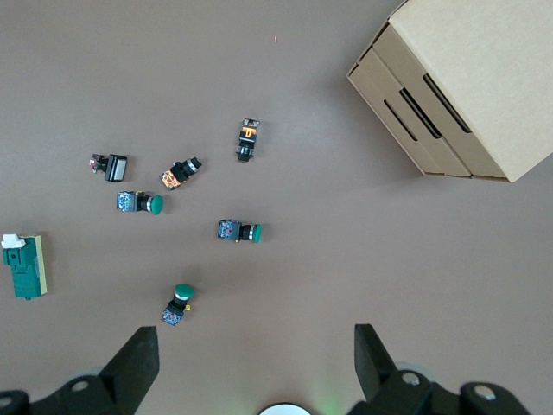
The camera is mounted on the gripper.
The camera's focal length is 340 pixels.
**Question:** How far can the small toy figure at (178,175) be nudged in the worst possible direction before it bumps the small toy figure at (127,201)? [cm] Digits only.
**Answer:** 2.0

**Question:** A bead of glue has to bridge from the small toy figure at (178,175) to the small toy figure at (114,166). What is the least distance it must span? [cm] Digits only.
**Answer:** 7.2

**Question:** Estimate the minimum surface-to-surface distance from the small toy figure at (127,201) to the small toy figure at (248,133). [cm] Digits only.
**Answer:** 16.2

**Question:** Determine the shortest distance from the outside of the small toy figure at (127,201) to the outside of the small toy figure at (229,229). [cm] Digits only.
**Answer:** 11.3

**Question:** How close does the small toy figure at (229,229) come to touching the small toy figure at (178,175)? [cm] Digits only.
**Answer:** 10.0

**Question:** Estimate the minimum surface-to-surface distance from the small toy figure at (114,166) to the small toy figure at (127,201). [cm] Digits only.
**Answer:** 2.0

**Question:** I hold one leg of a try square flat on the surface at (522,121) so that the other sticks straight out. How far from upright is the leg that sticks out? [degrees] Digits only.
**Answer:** 1

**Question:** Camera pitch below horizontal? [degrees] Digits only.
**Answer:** 82

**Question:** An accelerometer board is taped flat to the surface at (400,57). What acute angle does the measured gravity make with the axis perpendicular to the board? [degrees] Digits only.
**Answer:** 89

